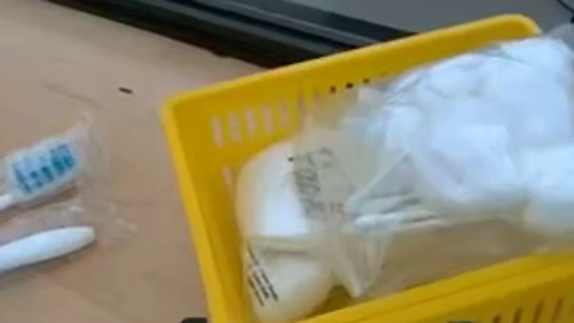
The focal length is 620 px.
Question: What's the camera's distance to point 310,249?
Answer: The depth is 8 inches.

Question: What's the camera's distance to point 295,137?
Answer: The depth is 10 inches.

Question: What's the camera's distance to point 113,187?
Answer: The depth is 11 inches.

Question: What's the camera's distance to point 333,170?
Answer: The depth is 9 inches.

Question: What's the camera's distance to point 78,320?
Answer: The depth is 9 inches.

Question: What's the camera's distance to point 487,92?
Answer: The depth is 8 inches.

